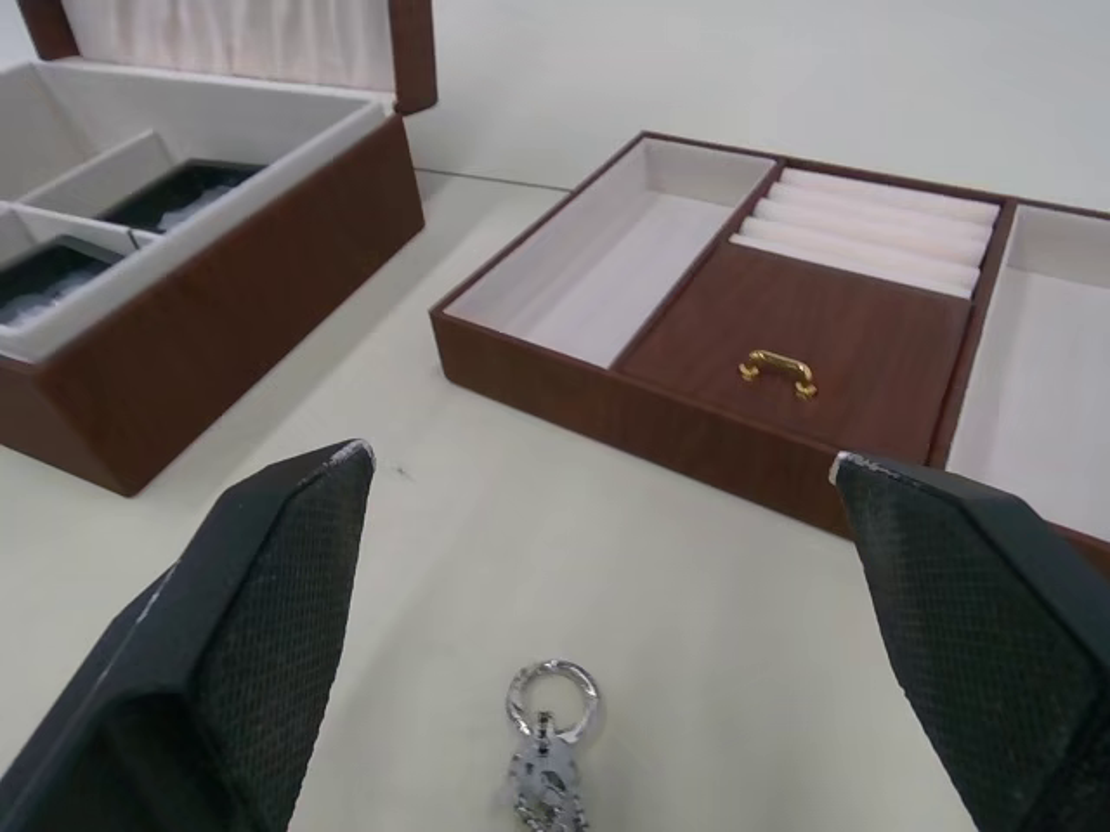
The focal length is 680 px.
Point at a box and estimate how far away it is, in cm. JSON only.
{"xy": [148, 87], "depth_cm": 32.8}
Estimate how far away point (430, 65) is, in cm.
28.8
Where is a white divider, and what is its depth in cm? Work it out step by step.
Pixel: (122, 172)
Opposite edges: (51, 211), (165, 147)
Size in pixels = √((165 - 51)² + (211 - 147)²) = 131 px
Actual size ≈ 6.5 cm
Distance = focal length · actual size / size in pixels = 680 · 6.5 / 131 = 33.7 cm
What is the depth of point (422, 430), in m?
0.225
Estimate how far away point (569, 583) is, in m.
0.179
